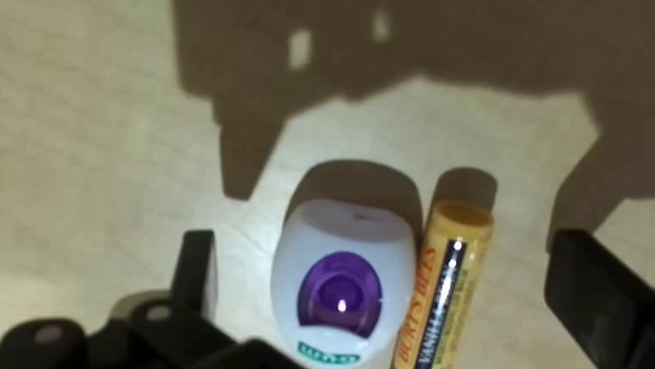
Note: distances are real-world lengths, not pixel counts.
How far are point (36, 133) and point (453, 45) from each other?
118 mm

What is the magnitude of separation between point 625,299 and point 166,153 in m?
0.118

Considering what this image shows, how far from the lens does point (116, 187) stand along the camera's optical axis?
0.178 meters

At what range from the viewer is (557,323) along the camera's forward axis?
0.603 ft

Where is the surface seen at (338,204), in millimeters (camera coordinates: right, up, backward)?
(3, -6, -169)

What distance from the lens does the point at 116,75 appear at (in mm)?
165

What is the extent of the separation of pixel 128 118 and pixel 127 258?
0.046 m

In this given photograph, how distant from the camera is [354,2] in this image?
0.152m

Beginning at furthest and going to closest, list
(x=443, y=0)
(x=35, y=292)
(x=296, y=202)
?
(x=35, y=292)
(x=296, y=202)
(x=443, y=0)

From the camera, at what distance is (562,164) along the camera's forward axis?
0.165 metres

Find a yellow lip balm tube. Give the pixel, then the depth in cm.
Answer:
[446,284], 16.4 cm

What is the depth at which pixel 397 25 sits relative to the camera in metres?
0.154

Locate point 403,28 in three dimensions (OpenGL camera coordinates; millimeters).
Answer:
(18, 38, -154)

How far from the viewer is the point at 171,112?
168mm

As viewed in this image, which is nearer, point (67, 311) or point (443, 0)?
point (443, 0)

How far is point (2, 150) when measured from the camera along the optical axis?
177 mm

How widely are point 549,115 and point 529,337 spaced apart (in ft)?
0.221

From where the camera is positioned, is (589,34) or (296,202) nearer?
(589,34)

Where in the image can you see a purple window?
(340, 287)
